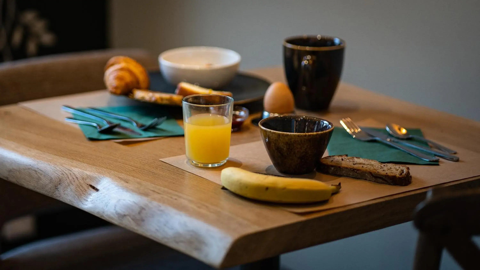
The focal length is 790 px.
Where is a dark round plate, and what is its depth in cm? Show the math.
Pixel: (236, 87)
Edges: (150, 83), (266, 89)
Apparent span = √((266 − 150)² + (89 − 83)²) = 116 px
True span ≈ 23.2 cm
Depth = focal length × true span / apparent span = 790 × 23.2 / 116 = 158.0 cm
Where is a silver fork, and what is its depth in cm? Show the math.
Pixel: (368, 137)
Edges: (340, 122), (438, 160)
Apparent span = √((438 − 340)² + (160 − 122)²) = 105 px
True span ≈ 17.8 cm
Depth = focal length × true span / apparent span = 790 × 17.8 / 105 = 133.9 cm
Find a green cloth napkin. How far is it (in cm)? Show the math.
Pixel: (374, 147)
Edges: (329, 143), (437, 162)
Apparent span = √((437 − 329)² + (162 − 143)²) = 110 px
True span ≈ 17.7 cm
Depth = focal length × true span / apparent span = 790 × 17.7 / 110 = 127.1 cm
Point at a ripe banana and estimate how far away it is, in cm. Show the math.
Pixel: (275, 187)
Edges: (222, 180), (337, 192)
Apparent span = √((337 − 222)² + (192 − 180)²) = 116 px
True span ≈ 15.7 cm
Depth = focal length × true span / apparent span = 790 × 15.7 / 116 = 106.9 cm
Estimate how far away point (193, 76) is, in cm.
153.7
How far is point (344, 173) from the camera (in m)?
1.168
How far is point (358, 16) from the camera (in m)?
1.974
